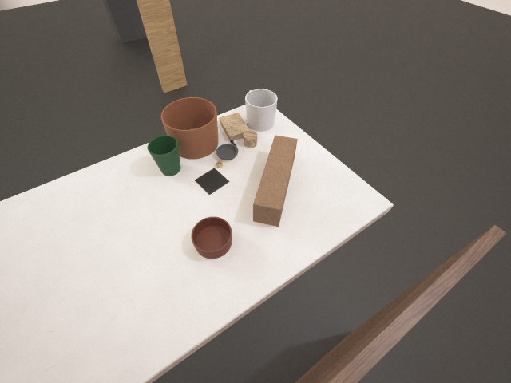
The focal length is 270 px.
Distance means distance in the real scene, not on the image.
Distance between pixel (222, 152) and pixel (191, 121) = 6 inches
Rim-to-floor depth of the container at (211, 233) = 1 inch
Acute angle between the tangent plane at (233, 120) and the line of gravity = 90 degrees
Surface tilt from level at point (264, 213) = 90 degrees
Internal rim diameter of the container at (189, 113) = 5 inches
